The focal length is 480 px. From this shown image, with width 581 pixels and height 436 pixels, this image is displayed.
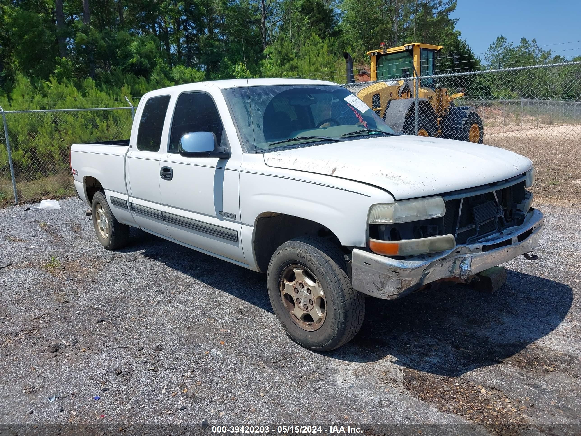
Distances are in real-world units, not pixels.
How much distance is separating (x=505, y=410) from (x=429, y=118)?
998cm

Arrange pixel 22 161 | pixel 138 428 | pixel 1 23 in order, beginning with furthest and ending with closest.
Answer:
pixel 1 23
pixel 22 161
pixel 138 428

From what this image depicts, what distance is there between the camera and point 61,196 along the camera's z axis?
10.9m

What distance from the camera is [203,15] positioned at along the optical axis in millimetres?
30094

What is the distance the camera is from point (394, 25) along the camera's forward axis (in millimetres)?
39781

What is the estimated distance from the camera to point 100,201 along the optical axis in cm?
628

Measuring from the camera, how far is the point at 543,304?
428cm

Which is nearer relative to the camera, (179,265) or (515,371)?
(515,371)

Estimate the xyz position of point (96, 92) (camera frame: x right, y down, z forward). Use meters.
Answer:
(-6.96, -4.52, 17.28)

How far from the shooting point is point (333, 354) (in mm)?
3588

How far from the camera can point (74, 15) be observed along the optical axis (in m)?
27.4

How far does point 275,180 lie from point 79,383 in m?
1.98

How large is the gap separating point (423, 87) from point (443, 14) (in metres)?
31.8

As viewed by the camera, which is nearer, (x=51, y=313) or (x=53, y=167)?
(x=51, y=313)

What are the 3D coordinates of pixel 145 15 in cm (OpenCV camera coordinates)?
(-881, -1228, 2914)

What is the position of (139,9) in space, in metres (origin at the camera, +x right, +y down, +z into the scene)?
(-9.01, -12.44, 28.73)

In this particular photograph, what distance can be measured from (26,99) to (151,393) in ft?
51.2

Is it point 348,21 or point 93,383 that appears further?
point 348,21

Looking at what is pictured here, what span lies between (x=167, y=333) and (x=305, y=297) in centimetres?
130

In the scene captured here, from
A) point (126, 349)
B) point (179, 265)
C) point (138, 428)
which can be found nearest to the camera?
point (138, 428)

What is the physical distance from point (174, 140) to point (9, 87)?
18466 millimetres

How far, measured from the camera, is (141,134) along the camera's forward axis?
17.2 feet

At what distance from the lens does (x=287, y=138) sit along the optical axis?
160 inches
